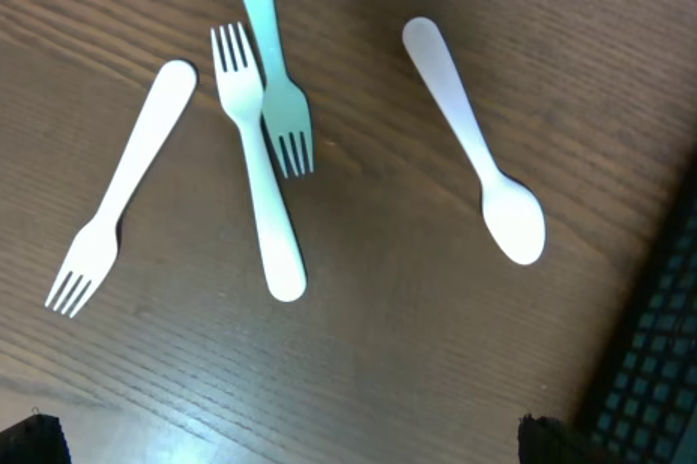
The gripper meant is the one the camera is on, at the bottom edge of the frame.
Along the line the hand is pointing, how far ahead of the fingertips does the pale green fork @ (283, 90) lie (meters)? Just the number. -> 0.229
